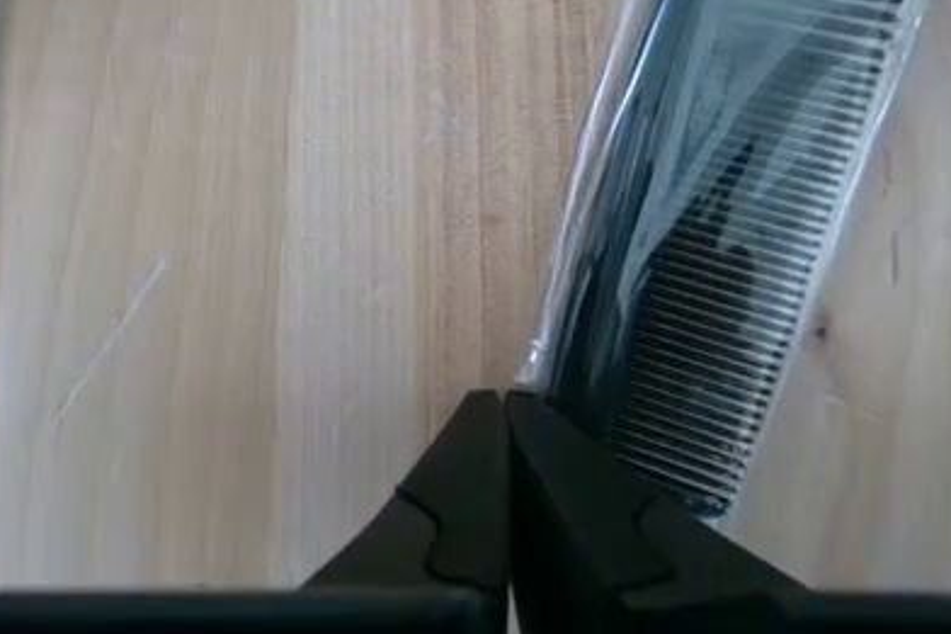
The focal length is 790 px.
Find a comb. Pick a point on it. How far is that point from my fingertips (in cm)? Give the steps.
Where the fingertips would meet: pixel (509, 429), depth ≈ 10.9 cm
Comb: pixel (767, 47), depth ≈ 9.5 cm
Ahead = object depth - fingertip depth = 9.5 - 10.9 = -1.4 cm
Right of the fingertips ≈ 3.0 cm
Down from the fingertips ≈ -4.9 cm
Total distance = √(ahead² + right² + down²) = √((-1.4)² + 3.0² + (-4.9)²) = 5.9 cm
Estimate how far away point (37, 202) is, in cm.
11.0
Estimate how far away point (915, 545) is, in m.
0.10
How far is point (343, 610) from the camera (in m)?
0.04
